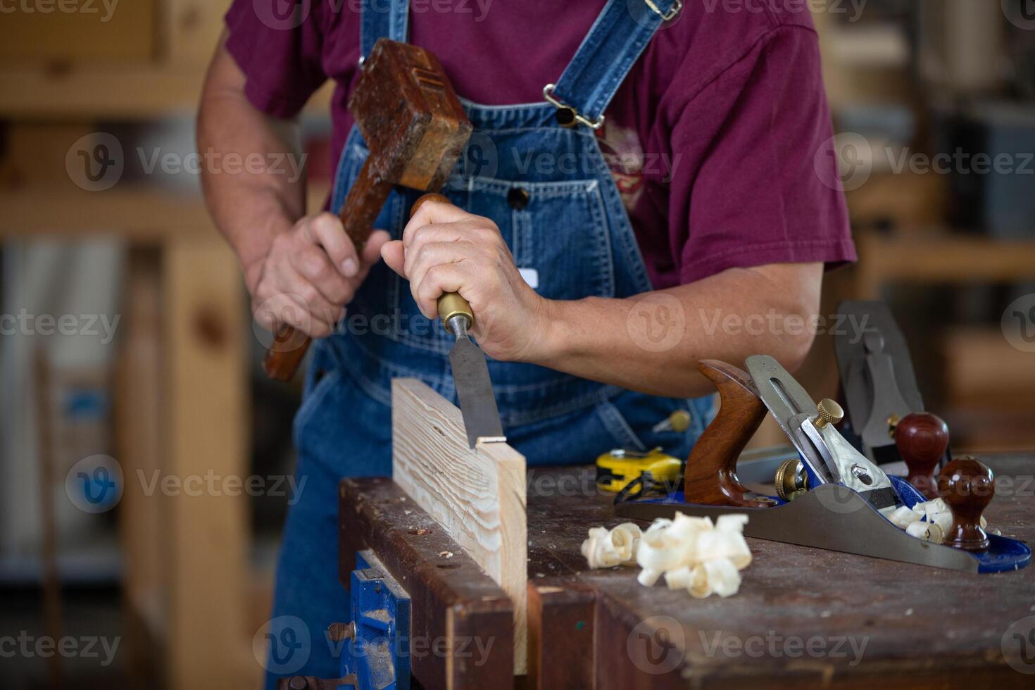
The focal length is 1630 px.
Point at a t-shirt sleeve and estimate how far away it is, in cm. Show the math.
Location: (760, 165)
Opposite edges: (745, 267), (781, 27)
Apparent span = sqrt((781 - 745)**2 + (267 - 27)**2) = 243 px
Actual span ~ 24.8 cm
Distance = focal length * actual span / apparent span = 1630 * 24.8 / 243 = 166.4 cm
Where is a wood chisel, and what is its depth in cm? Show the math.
Location: (468, 363)
Opposite edges: (424, 196), (486, 442)
Apparent span = sqrt((486 - 424)**2 + (442 - 196)**2) = 254 px
Actual span ~ 22.3 cm
Distance = focal length * actual span / apparent span = 1630 * 22.3 / 254 = 143.1 cm
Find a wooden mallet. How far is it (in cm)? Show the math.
Location: (396, 156)
Opposite edges: (284, 379), (434, 57)
Apparent span = sqrt((434 - 284)**2 + (379 - 57)**2) = 355 px
Actual span ~ 36.0 cm
Distance = focal length * actual span / apparent span = 1630 * 36.0 / 355 = 165.3 cm
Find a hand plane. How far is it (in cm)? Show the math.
Location: (886, 394)
Opposite edges: (849, 303), (927, 496)
Apparent span = sqrt((927 - 849)**2 + (496 - 303)**2) = 208 px
Actual span ~ 21.9 cm
Distance = focal length * actual span / apparent span = 1630 * 21.9 / 208 = 171.6 cm
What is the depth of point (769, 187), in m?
1.65
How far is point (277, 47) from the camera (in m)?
1.93
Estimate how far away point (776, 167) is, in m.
1.66
